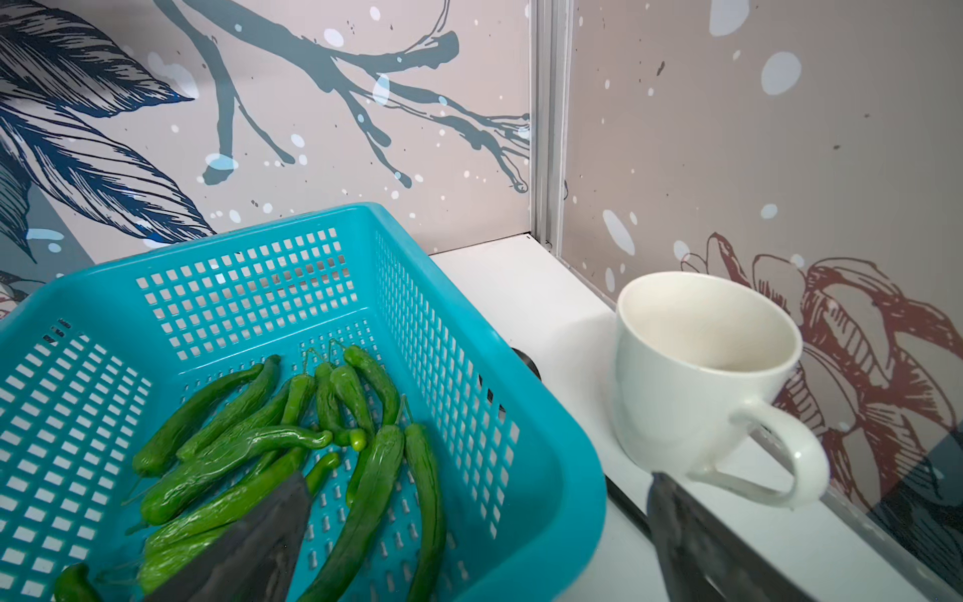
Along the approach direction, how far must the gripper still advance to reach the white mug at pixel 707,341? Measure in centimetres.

~11.2 cm.

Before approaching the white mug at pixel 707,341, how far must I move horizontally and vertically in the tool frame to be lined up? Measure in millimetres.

Right: 139 mm, down: 26 mm.

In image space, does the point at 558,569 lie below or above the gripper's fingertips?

Below.

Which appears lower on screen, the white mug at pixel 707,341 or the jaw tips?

The jaw tips.

